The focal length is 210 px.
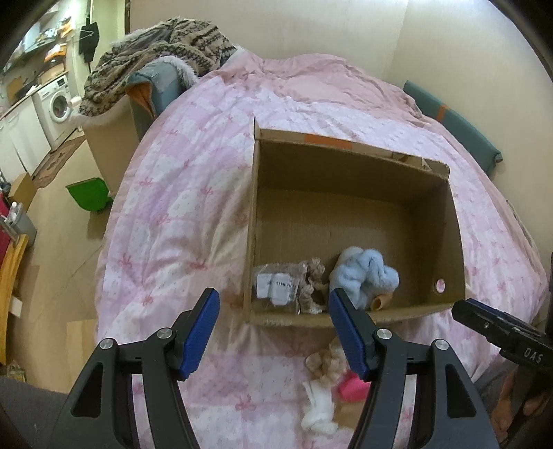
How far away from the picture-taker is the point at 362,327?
0.249 feet

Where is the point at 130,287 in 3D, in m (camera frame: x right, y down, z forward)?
(-0.208, 0.076, 0.250)

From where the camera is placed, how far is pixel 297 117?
24.09 inches

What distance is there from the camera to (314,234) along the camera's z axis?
0.964 feet

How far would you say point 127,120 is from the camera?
47.6 cm

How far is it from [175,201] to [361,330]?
1.045 feet

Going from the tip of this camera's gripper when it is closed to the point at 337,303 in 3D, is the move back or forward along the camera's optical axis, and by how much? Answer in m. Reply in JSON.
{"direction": "back", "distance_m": 0.033}

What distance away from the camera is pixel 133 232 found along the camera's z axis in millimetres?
268

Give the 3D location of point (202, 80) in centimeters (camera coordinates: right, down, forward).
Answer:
(-23.4, -50.3, 53.1)

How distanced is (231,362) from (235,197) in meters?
0.247

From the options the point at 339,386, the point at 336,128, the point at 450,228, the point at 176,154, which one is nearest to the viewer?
the point at 339,386

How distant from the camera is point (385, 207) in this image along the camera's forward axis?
319 millimetres

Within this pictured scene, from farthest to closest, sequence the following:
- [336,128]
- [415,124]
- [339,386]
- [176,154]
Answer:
1. [415,124]
2. [336,128]
3. [176,154]
4. [339,386]

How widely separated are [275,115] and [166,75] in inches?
13.59

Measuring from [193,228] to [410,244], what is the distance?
348mm

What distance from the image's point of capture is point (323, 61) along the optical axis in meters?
1.035

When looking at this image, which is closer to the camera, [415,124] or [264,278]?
[264,278]

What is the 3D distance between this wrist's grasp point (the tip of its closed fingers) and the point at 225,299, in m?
0.135

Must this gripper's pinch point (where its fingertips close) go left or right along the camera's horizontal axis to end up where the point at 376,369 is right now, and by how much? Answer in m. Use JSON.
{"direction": "right", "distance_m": 0.035}

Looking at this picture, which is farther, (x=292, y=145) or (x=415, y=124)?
(x=415, y=124)

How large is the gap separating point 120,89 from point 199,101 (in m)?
0.280

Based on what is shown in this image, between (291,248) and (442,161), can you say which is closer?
(291,248)

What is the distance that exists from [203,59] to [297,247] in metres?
0.665

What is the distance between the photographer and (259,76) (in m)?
0.932

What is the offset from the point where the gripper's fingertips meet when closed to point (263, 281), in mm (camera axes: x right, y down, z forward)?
(-13, 21, 120)

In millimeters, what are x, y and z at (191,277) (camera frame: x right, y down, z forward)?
(-107, 55, 259)

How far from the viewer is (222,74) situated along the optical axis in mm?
625
